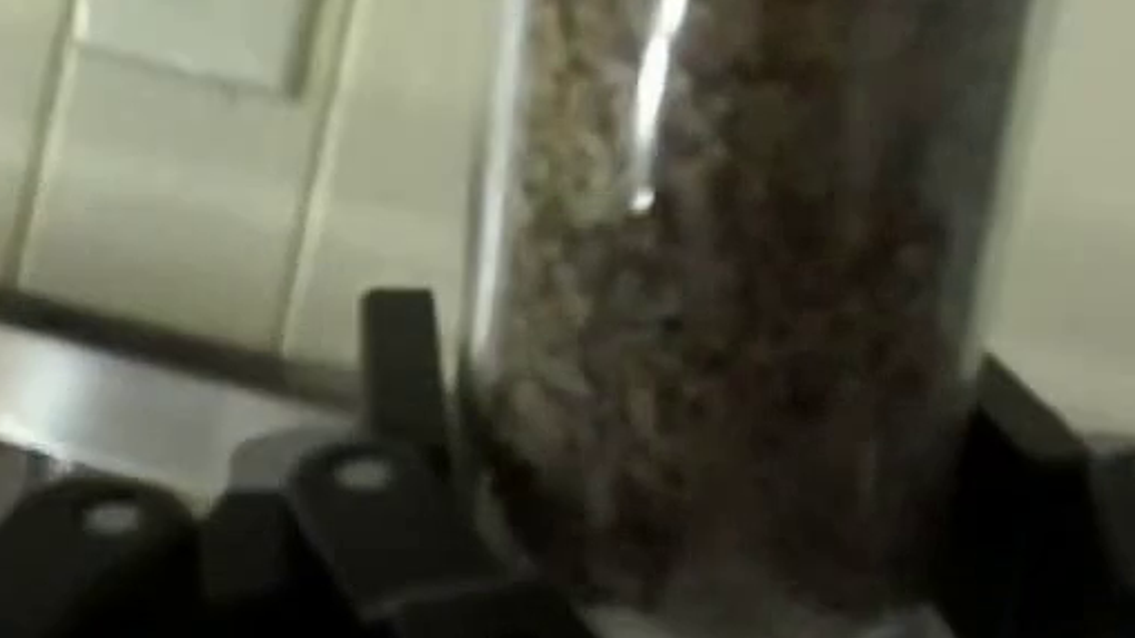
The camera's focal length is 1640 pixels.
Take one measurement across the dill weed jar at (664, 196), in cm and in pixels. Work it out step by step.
Real size ~ 3.9 cm
Edge pixels: (485, 182), (990, 222)
Size in the image = sqrt((990 - 485)**2 + (222 - 182)**2) = 507 px
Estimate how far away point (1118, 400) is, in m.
0.388
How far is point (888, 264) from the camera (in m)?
0.122
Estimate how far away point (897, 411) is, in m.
0.128
